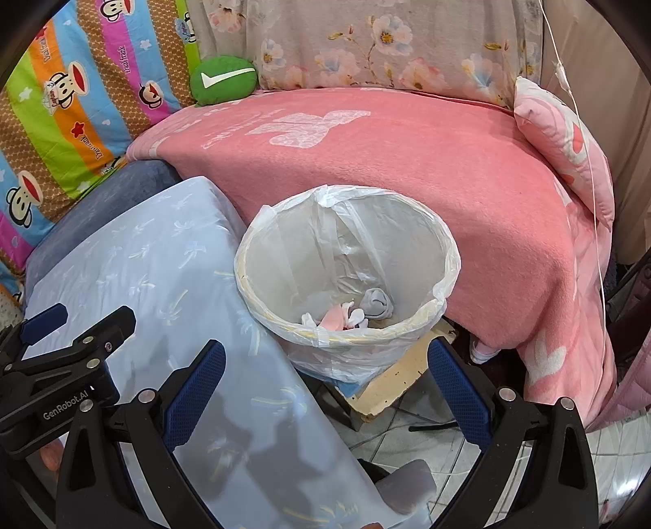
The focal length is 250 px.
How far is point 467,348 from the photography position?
0.457 m

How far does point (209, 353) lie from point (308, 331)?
0.124 meters

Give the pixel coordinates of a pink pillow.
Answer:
(570, 151)

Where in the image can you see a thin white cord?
(593,184)

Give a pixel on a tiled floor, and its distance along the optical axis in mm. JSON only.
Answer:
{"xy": [427, 448], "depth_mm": 691}

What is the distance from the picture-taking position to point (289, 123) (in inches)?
20.63

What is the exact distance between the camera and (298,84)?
3.073ft

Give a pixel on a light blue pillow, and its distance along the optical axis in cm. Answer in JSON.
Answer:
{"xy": [163, 277], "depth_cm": 29.3}

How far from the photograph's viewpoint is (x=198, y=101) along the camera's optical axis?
37.31 inches

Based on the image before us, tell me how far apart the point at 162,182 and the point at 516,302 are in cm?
99.8

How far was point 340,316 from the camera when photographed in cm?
40.8

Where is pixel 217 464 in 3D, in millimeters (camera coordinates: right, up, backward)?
(-90, -157, -148)

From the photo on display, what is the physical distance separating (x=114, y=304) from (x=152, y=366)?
0.146 m

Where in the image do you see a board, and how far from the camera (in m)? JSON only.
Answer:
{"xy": [399, 383], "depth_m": 0.413}

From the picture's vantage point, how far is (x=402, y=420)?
0.776 metres

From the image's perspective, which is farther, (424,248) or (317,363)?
(424,248)

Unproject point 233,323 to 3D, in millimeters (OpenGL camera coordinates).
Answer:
(-94, -50, -237)

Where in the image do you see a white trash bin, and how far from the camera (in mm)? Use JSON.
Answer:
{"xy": [444, 248], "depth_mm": 270}

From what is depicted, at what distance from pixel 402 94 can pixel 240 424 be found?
3.136 feet

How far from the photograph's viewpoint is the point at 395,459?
68.4cm

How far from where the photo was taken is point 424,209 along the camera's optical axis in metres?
0.306

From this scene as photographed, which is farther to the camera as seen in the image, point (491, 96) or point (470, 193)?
point (491, 96)
